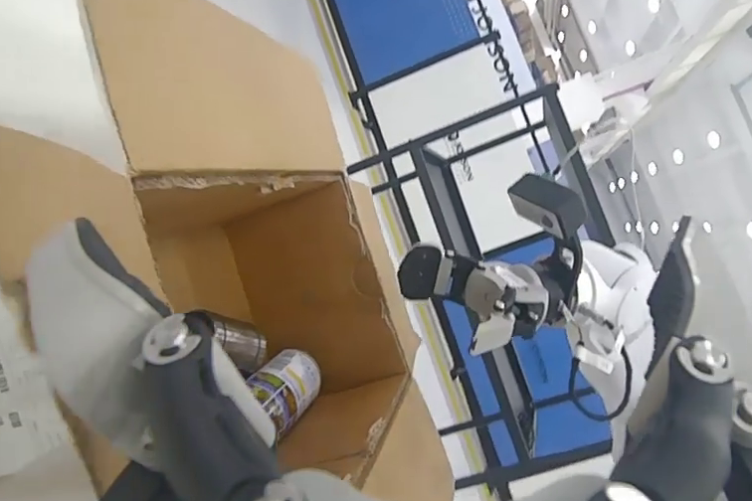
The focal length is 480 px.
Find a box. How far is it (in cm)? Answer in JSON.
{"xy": [240, 107], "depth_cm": 32.5}
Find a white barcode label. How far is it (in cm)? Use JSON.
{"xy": [1, 400], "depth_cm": 21.8}
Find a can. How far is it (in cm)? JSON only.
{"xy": [288, 385], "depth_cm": 43.9}
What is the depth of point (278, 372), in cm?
44.4
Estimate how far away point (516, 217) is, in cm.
325.4
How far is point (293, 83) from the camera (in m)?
0.430
